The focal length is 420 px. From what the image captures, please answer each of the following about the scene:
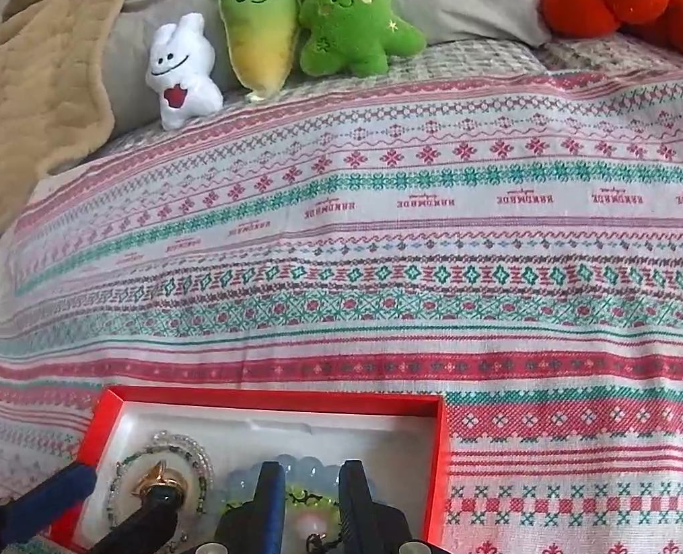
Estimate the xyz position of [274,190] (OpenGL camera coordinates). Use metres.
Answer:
(-0.055, 0.074, -0.344)

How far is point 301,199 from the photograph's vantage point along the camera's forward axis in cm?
32.4

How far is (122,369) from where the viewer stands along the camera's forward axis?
10.07 inches

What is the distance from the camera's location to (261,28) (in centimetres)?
48.4

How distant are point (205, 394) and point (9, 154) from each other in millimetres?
870

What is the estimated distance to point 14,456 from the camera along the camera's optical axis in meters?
0.225

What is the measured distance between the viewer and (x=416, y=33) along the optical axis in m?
0.483

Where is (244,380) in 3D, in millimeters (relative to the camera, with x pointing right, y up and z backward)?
(-56, -59, -229)

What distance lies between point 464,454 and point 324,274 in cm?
13.8

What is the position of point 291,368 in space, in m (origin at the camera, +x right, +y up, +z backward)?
(-0.027, -0.050, -0.222)

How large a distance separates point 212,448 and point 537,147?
0.295 m

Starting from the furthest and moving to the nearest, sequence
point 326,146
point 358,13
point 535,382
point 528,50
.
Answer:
1. point 528,50
2. point 358,13
3. point 326,146
4. point 535,382

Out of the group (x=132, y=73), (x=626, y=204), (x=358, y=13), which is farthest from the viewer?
(x=132, y=73)

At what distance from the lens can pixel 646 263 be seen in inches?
8.24

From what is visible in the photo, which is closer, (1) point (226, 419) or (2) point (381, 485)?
(2) point (381, 485)

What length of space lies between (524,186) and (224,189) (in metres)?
0.254

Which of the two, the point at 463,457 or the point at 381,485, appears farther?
the point at 463,457

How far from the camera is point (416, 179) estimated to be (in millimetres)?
303

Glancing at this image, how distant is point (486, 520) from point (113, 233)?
16.82 inches

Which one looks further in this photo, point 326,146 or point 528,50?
point 528,50

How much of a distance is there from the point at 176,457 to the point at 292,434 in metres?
0.062

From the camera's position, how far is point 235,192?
36.2 cm

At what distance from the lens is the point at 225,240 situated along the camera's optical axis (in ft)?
1.092
